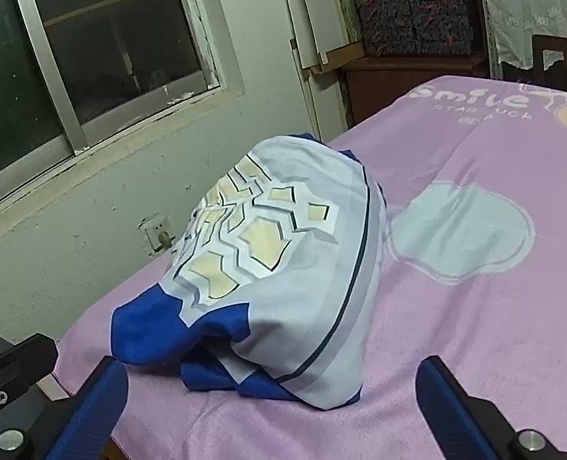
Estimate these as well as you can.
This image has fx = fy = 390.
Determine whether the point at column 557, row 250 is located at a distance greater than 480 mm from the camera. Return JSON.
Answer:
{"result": false}
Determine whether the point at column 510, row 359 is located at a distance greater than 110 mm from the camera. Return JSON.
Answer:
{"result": true}
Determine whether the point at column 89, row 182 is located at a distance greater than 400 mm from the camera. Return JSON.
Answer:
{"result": true}
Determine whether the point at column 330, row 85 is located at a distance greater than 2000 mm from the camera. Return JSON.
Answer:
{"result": false}
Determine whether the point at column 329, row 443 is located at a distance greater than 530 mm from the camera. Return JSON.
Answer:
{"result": false}
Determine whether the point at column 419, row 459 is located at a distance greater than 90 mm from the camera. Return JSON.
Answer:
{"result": true}
